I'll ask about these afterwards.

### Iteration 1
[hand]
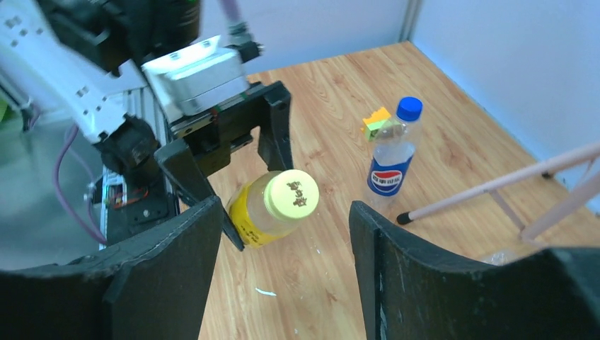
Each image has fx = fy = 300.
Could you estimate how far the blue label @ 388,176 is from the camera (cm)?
approximately 45.5 centimetres
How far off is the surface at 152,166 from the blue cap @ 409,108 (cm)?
approximately 44.6 centimetres
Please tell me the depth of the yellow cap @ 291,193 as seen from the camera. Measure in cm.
approximately 17.7 centimetres
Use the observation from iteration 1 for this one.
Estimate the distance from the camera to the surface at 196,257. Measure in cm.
approximately 11.2 centimetres
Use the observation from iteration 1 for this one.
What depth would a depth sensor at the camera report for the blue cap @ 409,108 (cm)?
approximately 37.9 centimetres

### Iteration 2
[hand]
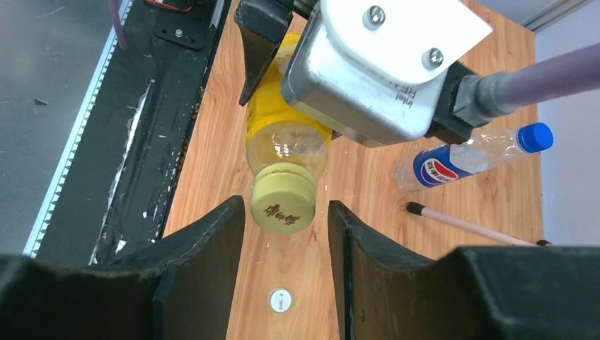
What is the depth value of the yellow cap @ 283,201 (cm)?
approximately 13.8 centimetres

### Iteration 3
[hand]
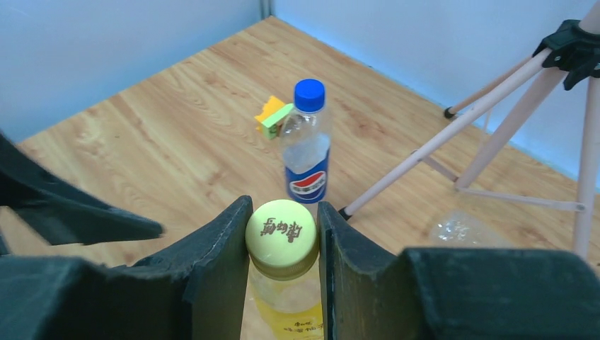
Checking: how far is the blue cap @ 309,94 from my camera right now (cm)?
approximately 28.3 centimetres
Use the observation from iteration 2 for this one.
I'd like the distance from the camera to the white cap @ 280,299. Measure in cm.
approximately 40.6 centimetres
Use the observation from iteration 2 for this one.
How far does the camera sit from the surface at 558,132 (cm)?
approximately 65.6 centimetres

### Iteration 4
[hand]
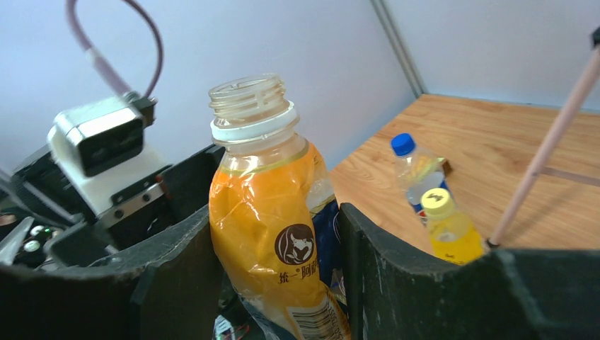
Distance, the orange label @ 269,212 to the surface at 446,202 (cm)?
approximately 26.3 centimetres
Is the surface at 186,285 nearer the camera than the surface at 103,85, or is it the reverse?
the surface at 186,285
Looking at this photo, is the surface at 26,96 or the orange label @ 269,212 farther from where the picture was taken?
the surface at 26,96

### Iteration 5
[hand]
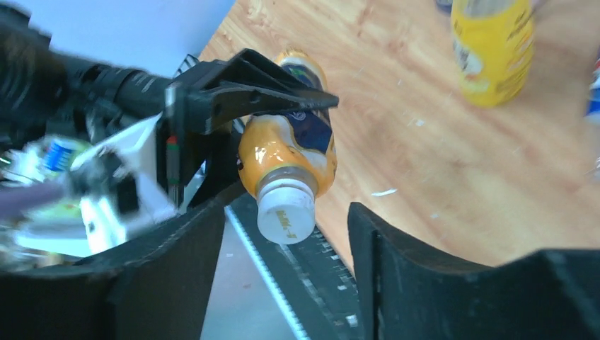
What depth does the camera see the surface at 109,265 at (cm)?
approximately 6.9 centimetres
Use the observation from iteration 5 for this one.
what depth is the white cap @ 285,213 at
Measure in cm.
approximately 15.2 centimetres
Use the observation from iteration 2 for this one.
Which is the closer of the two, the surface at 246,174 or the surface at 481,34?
the surface at 481,34

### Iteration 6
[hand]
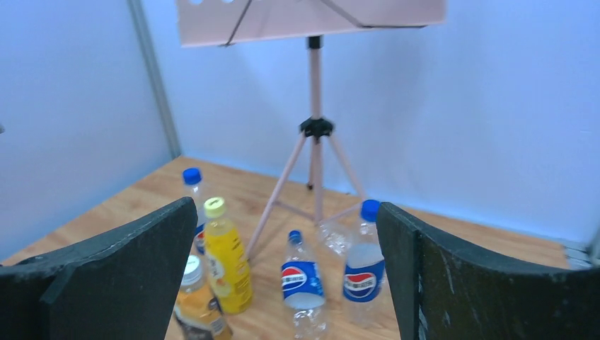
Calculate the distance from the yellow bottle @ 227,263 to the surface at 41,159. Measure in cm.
approximately 60.6 centimetres
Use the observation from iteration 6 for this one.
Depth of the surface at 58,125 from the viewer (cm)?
approximately 76.0 centimetres
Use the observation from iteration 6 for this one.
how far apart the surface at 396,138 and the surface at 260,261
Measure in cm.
approximately 42.2 centimetres
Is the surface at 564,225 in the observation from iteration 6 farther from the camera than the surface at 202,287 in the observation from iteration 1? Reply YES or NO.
YES
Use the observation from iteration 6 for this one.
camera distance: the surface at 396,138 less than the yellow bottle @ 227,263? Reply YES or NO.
NO
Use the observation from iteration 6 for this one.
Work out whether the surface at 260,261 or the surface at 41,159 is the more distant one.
the surface at 41,159
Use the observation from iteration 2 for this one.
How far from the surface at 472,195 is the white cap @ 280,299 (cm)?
approximately 41.2 centimetres
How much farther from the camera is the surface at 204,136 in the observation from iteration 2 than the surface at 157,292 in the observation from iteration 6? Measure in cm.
31.6 centimetres
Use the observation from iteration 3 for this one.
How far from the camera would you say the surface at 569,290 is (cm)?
approximately 3.2 centimetres
